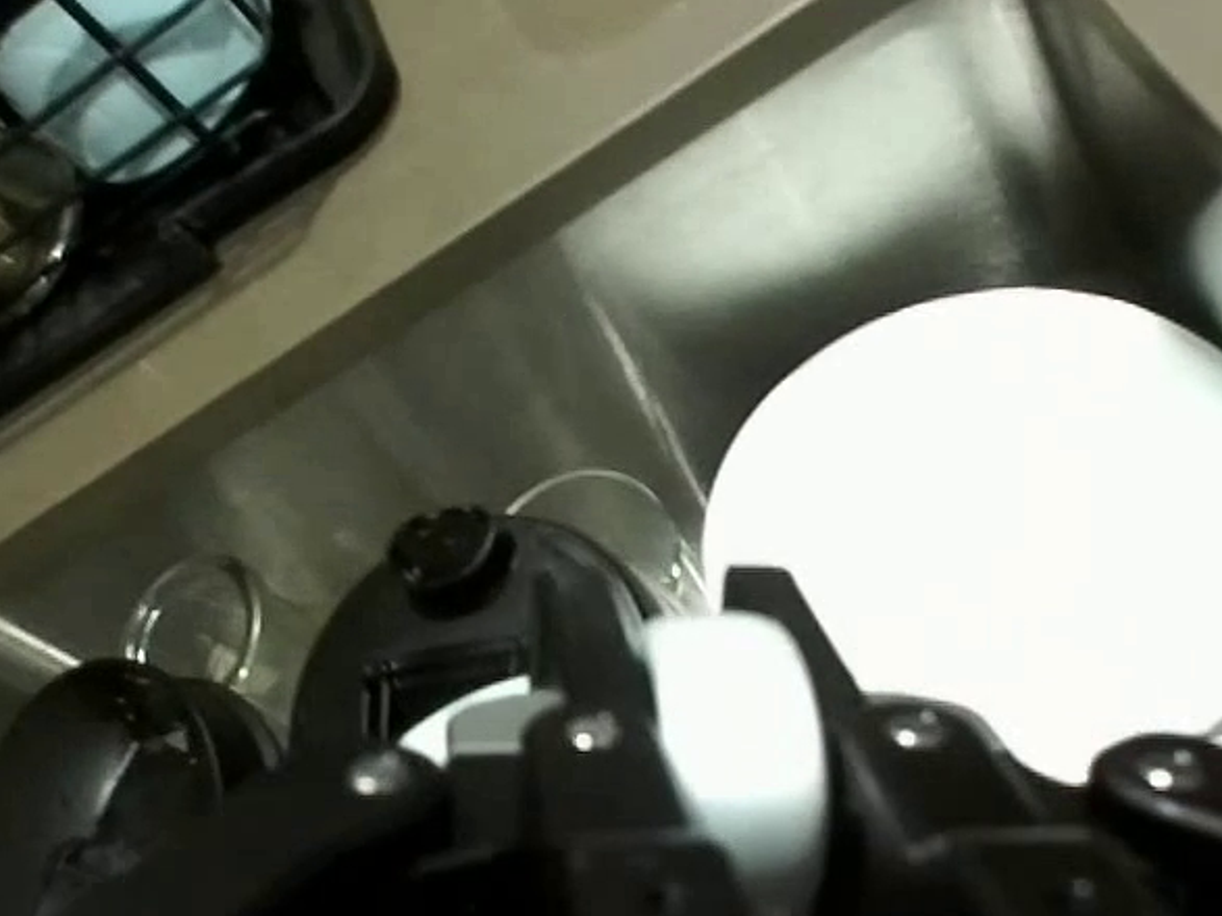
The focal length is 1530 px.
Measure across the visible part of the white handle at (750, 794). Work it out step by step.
Physical size ≈ 2.9 cm
Edge pixels: (718, 613), (770, 906)
Size in the image = √((770 - 718)² + (906 - 613)²) = 298 px
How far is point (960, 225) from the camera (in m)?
0.482
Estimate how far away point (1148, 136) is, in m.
0.372
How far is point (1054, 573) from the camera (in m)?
0.430
